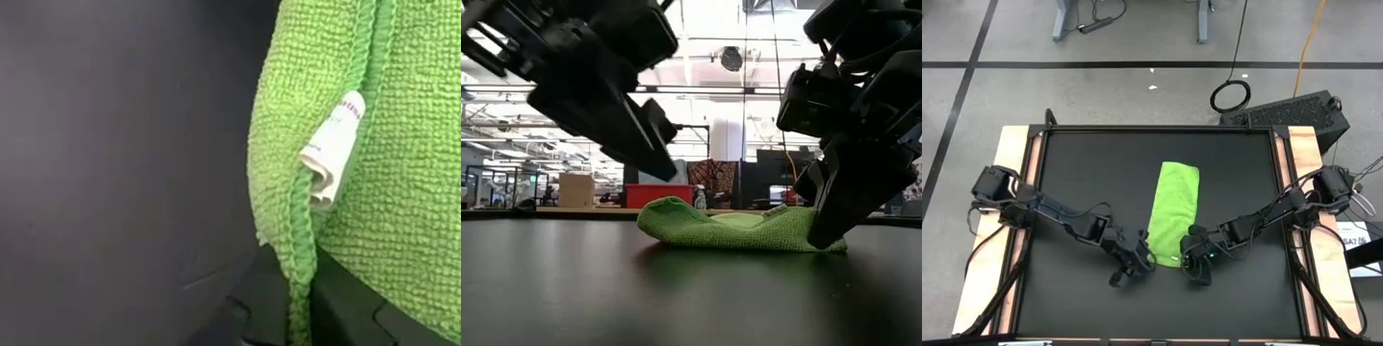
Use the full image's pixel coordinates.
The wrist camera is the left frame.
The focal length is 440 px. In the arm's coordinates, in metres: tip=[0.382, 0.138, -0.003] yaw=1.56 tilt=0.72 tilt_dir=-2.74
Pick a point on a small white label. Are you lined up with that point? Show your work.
Small white label: at (332, 147)
Spot straight below the gripper: (297, 258)
Gap right in the picture ≈ 0.013 m
Gap up in the picture ≈ 0.020 m
Picture right, in the arm's axes = (cos(yaw), sin(yaw)) = (cos(1.56), sin(1.56)) = (0.011, 1.000)
Picture up, in the arm's axes = (-sin(yaw), cos(yaw)) = (-1.000, 0.011)
Move = gap right × picture right + gap up × picture up = 0.013 × (0.011, 1.000) + 0.020 × (-1.000, 0.011) = (-0.020, 0.013) m
Goal = tip + move = (0.382, 0.138) + (-0.020, 0.013) = (0.362, 0.151) m
Distance to move = √((-0.020)² + 0.013²) = 0.024 m
Lined up (within 0.02 m)? 0.024 ≥ 0.02, so no
